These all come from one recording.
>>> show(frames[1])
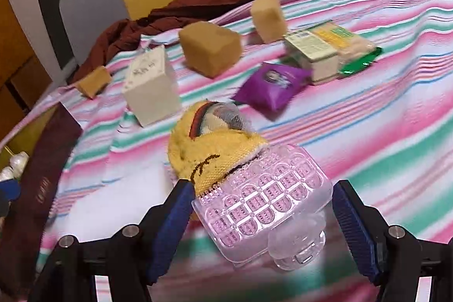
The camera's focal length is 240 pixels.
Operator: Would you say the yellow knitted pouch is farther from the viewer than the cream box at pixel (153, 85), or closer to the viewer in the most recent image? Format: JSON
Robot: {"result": "closer"}
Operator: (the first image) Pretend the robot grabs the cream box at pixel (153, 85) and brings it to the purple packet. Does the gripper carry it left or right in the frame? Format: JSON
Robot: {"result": "right"}
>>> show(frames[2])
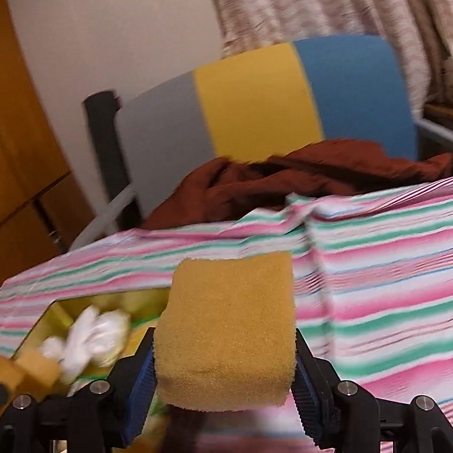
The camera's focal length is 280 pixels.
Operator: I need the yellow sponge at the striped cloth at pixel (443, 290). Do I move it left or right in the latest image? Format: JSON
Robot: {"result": "right"}
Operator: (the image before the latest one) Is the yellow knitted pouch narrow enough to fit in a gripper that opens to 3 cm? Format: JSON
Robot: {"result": false}
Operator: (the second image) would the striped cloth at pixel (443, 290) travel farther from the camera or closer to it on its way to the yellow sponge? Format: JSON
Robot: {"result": "closer"}
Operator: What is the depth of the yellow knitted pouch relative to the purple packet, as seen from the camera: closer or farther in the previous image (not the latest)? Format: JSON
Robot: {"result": "closer"}
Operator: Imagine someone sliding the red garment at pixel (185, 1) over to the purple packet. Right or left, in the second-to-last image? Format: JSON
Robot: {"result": "right"}
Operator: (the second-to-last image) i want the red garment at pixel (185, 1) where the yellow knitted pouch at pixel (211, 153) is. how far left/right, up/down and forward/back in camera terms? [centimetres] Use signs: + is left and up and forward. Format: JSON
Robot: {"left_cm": -17, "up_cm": -32, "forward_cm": -41}
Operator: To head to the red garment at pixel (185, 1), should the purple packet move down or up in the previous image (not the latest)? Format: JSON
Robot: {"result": "up"}
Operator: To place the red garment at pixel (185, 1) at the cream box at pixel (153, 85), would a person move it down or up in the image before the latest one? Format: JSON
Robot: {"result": "down"}
